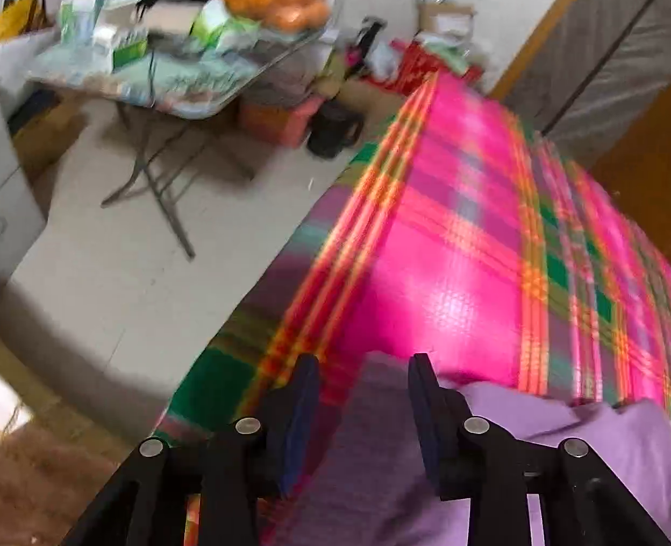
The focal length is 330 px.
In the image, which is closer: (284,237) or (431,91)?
(431,91)

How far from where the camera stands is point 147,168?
0.761 meters

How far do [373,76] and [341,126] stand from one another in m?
0.271

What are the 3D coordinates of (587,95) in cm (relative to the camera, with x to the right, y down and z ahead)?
(130.5, -96.3, 118.5)

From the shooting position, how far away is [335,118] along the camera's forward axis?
3.725 ft

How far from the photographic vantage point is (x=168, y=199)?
979mm

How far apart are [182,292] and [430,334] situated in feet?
2.703

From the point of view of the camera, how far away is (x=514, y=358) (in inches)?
7.35

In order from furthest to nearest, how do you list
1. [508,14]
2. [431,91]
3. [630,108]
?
[630,108]
[508,14]
[431,91]

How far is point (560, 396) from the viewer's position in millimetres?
181

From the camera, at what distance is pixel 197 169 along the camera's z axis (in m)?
1.075

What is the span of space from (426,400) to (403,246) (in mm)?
132

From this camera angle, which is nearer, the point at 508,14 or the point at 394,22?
the point at 508,14

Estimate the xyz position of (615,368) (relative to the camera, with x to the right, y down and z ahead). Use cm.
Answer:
(25.4, 8.8, 21.4)

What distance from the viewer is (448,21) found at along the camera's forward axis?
927 mm

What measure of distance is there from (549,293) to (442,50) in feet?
3.656

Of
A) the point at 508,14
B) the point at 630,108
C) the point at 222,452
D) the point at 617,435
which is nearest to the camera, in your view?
the point at 222,452

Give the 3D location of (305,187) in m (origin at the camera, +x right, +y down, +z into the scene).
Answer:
(-0.113, -0.314, 1.193)

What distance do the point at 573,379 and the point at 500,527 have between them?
0.215 metres

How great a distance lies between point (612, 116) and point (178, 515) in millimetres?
2122

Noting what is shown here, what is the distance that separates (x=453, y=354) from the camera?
6.93 inches

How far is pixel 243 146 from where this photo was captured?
1.202 metres

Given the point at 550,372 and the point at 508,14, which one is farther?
the point at 508,14
